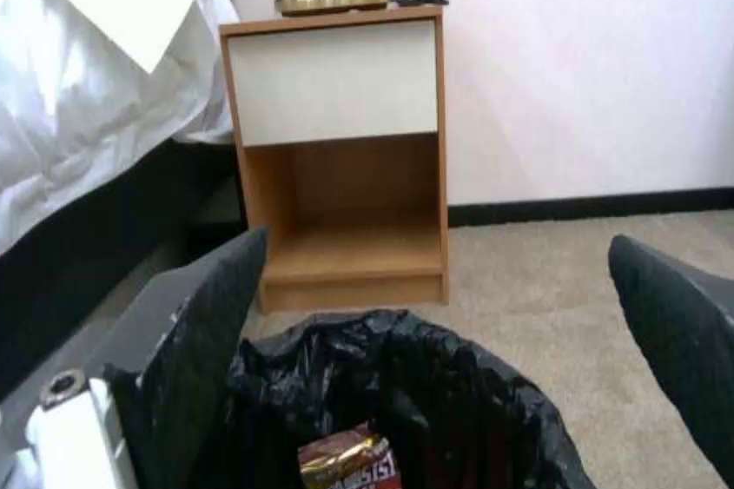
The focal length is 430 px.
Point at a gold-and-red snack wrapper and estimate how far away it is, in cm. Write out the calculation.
Pixel: (350, 472)
Endpoints: (304, 488), (398, 467)
Apparent span = √((398 - 304)² + (488 - 467)²) = 96 px
True span ≈ 7.3 cm
Depth = focal length · true span / apparent span = 430 · 7.3 / 96 = 32.7 cm
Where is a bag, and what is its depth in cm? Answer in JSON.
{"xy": [477, 418], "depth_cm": 30.1}
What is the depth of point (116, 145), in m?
0.511
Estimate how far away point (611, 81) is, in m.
1.064
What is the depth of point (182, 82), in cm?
59.6
